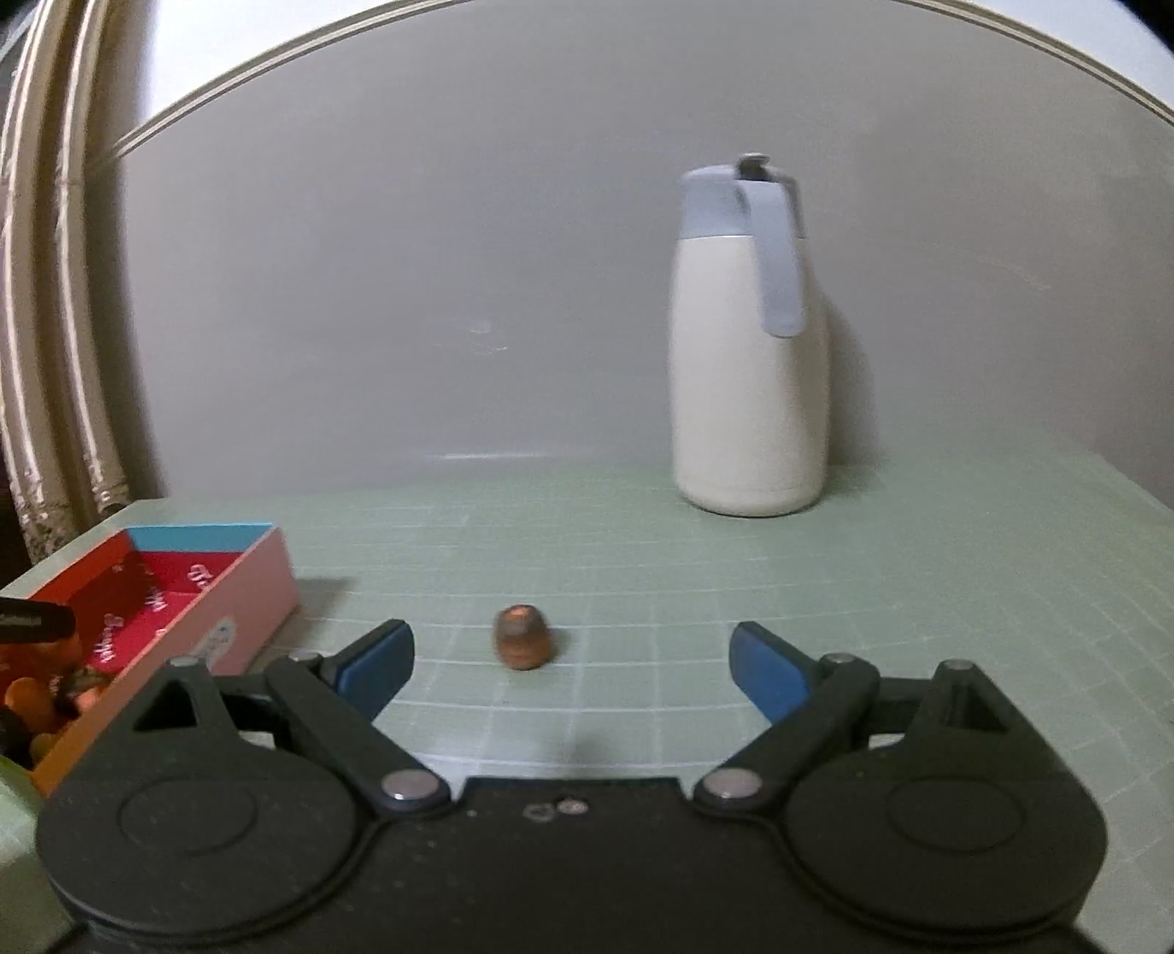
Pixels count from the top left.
Tell me if the small brown fruit at <523, 638> would slide into a 20 mm opening without touching the sides.
(a) Yes (b) No
Answer: b
Which of the small brown fruit at <523, 638> and the green counter at <918, 572> is at the greater distance from the camera?
(a) the small brown fruit (b) the green counter
Answer: b
Guess how far the cream jug at <749, 381> is from the lens.
(a) 245 mm (b) 369 mm
Answer: b
